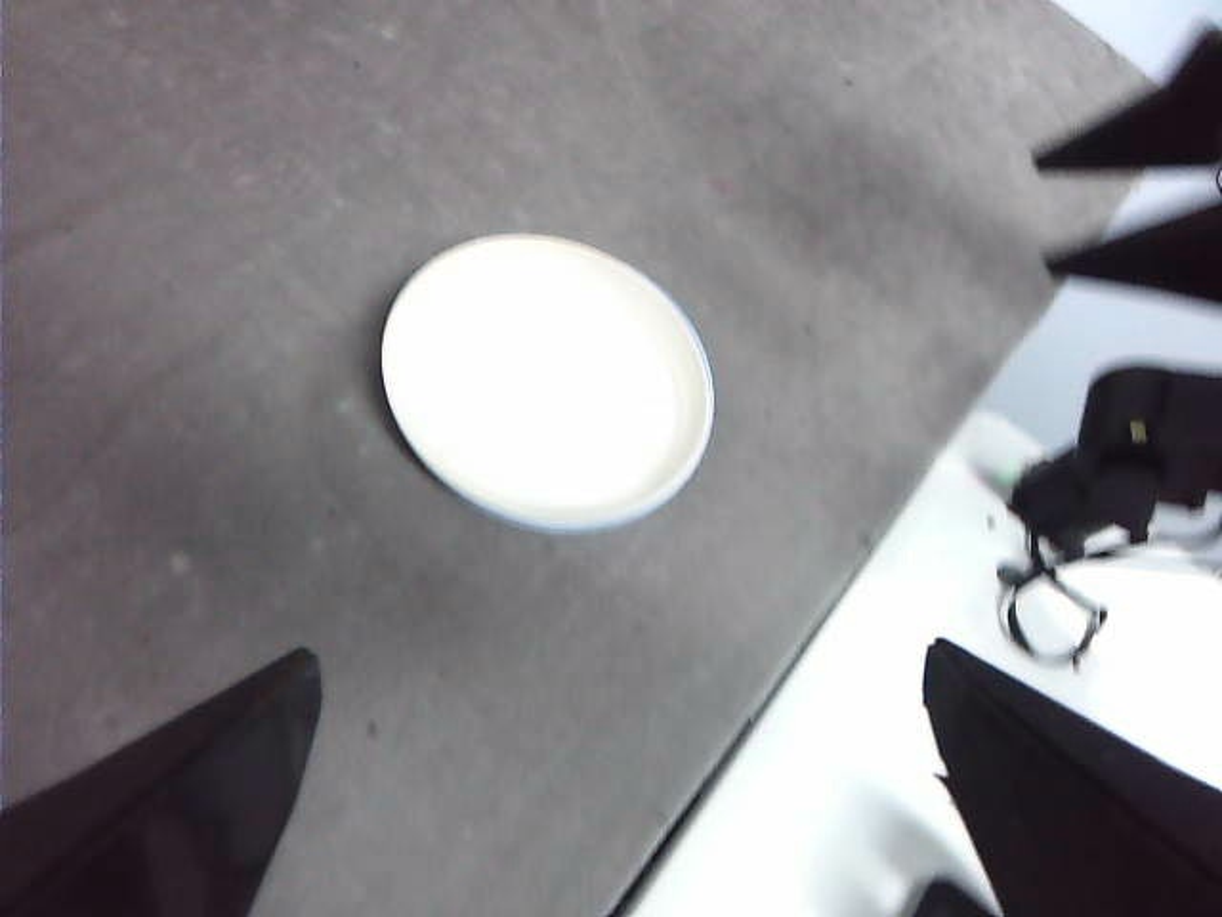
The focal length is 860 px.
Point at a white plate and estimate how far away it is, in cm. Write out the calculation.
Location: (548, 383)
Endpoints: (393, 305), (699, 458)
Size in the image = √((699 - 393)² + (458 - 305)²) = 342 px
Actual size ≈ 20.5 cm
Depth = focal length × actual size / size in the image = 860 × 20.5 / 342 = 51.5 cm
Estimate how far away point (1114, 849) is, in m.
0.081
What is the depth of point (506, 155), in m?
0.624
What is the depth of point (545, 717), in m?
0.474
